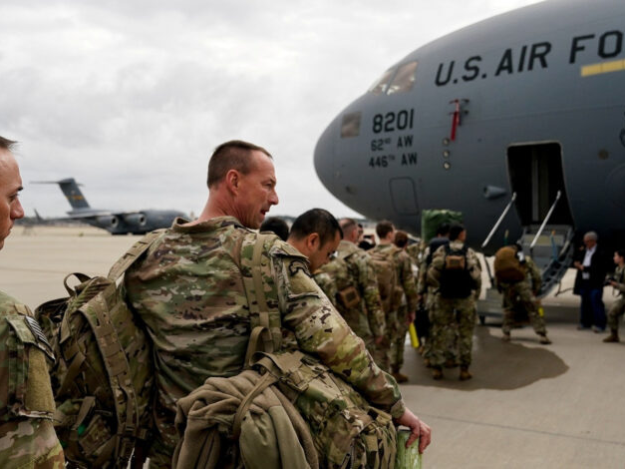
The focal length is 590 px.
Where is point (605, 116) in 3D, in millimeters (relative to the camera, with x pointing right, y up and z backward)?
(4106, 1655, -8258)

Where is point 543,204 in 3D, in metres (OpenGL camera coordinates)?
(3.99, 0.52, -10.16)

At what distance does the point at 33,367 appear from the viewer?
1267 millimetres

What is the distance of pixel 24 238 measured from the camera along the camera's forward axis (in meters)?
45.2

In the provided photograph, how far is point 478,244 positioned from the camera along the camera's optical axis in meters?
10.5

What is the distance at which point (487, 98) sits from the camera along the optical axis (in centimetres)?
921

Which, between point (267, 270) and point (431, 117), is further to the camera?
point (431, 117)

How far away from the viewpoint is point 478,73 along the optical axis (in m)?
9.37

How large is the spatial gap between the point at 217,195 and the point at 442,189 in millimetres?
8134

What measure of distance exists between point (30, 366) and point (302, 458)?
0.75m

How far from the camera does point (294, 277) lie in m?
1.96

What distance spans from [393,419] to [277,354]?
0.49m

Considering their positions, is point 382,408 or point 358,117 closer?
point 382,408

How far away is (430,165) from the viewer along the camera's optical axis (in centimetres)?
987

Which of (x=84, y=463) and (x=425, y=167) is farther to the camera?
(x=425, y=167)

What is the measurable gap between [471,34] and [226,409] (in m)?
9.42

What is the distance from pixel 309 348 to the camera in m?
1.87

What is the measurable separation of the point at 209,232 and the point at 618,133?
25.8 ft

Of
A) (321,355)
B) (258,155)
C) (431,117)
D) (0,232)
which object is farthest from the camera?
(431,117)

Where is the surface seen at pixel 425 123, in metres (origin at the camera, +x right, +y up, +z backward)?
(1.89, 1.87, -9.87)

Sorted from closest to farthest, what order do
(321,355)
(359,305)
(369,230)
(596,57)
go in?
(321,355) → (359,305) → (596,57) → (369,230)

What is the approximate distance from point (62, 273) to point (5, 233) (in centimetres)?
1647

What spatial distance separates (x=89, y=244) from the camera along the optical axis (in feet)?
116
